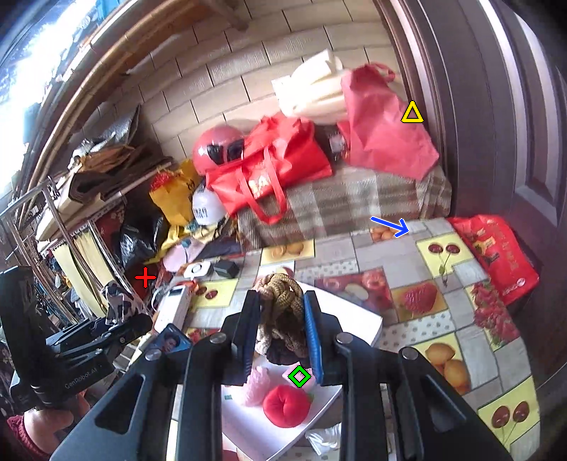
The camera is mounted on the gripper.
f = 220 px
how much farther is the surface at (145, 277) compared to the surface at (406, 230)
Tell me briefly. 57.0 centimeters.
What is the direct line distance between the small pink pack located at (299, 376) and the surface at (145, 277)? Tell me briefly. Close to 113.9 centimeters.
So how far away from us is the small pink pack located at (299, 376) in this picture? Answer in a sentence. I'd say 28.9 centimeters.
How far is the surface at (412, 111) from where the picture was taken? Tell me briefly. Looks like 47.8 centimeters.
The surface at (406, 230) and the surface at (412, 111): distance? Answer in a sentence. That's roughly 36.0 centimeters.
